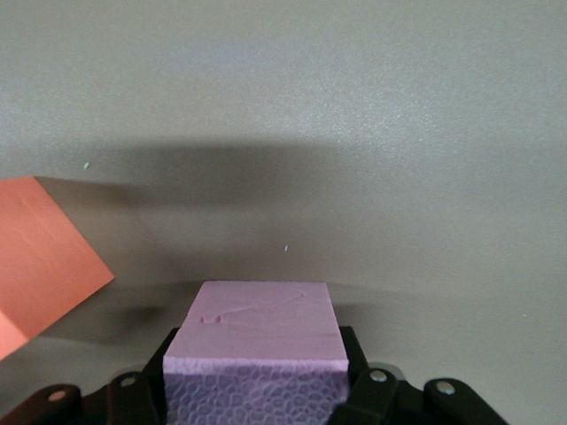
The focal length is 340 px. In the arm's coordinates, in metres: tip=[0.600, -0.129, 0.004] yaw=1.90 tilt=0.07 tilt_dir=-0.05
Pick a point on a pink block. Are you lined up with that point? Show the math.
Pink block: at (254, 356)
Where the gripper would land: (264, 327)
Gap right in the picture ≈ 0.001 m
Gap up in the picture ≈ 0.023 m (measured parallel to the ground, though from here the point appears below the landing spot)
Picture right, in the arm's axes = (cos(yaw), sin(yaw)) = (cos(1.90), sin(1.90)) = (-0.323, 0.946)
Picture up, in the arm's axes = (-sin(yaw), cos(yaw)) = (-0.946, -0.323)
Move = gap right * picture right + gap up * picture up = 0.001 * (-0.323, 0.946) + 0.023 * (-0.946, -0.323) = (-0.022, -0.006) m
New position = tip + move = (0.600, -0.129) + (-0.022, -0.006) = (0.578, -0.135) m
Length of the move = sqrt((-0.022)^2 + (-0.006)^2) = 0.023 m
Lined up (within 0.02 m)? 0.023 >= 0.02, so no
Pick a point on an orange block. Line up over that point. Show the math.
Orange block: at (51, 269)
Where the gripper would land: (264, 327)
Gap right in the picture ≈ -0.085 m
Gap up in the picture ≈ 0.041 m
Picture right, in the arm's axes = (cos(yaw), sin(yaw)) = (cos(1.90), sin(1.90)) = (-0.323, 0.946)
Picture up, in the arm's axes = (-sin(yaw), cos(yaw)) = (-0.946, -0.323)
Move = gap right * picture right + gap up * picture up = -0.085 * (-0.323, 0.946) + 0.041 * (-0.946, -0.323) = (-0.011, -0.094) m
New position = tip + move = (0.600, -0.129) + (-0.011, -0.094) = (0.589, -0.223) m
Length of the move = sqrt((-0.011)^2 + (-0.094)^2) = 0.095 m
Lined up to begin with (within 0.02 m)? 0.095 >= 0.02, so no
